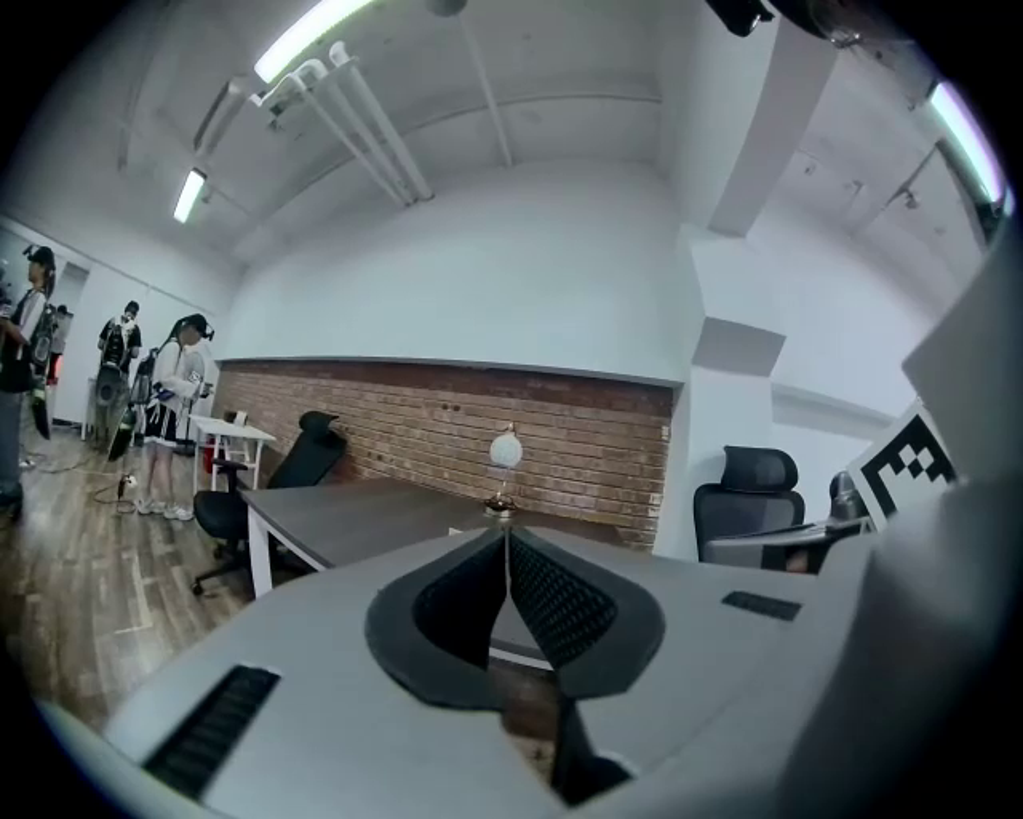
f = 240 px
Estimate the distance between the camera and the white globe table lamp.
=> roughly 94.6cm
